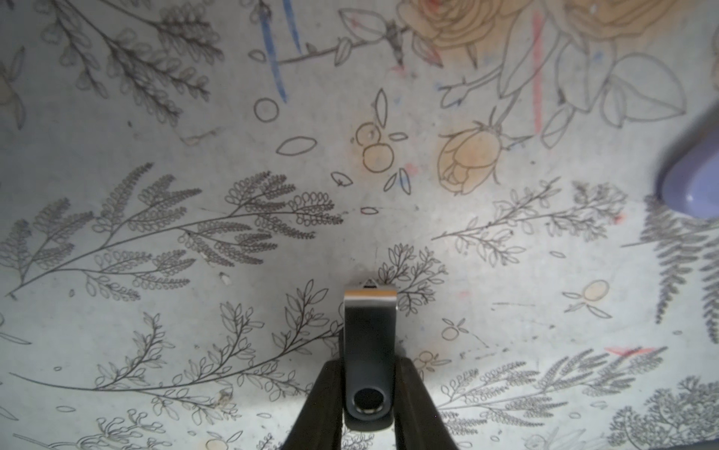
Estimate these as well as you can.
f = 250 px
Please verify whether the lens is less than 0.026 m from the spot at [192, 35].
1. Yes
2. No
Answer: 2
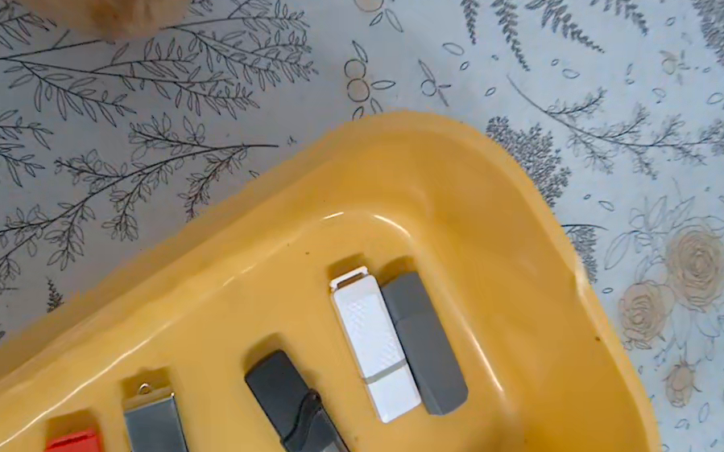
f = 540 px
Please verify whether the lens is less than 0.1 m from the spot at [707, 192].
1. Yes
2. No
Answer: 2
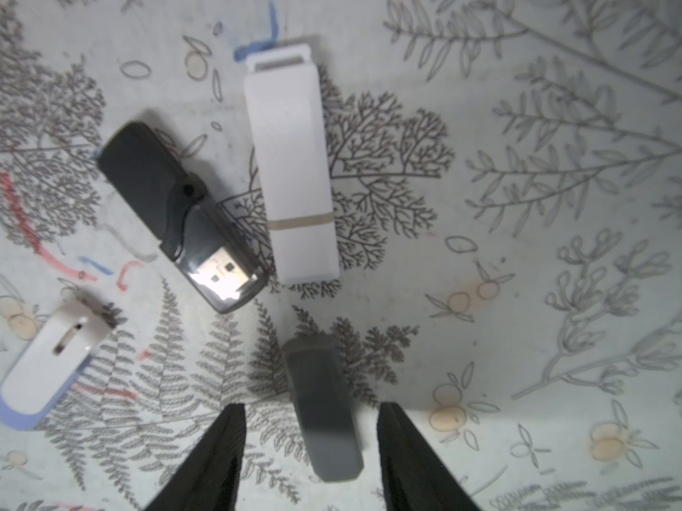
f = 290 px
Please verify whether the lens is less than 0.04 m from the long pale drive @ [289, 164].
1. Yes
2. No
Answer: 2
